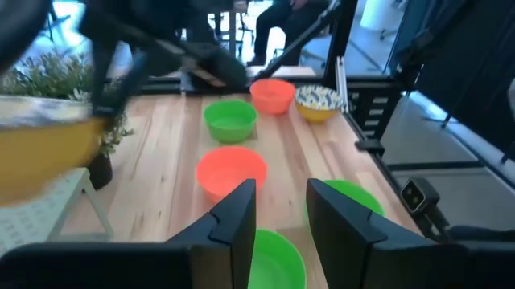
Only counting the approach direction, the red-orange mini bowl near (231, 164) is forward of the fingertip plane by 0.358 m.
The side of the gripper that the red-orange mini bowl near (231, 164) is on is the left.
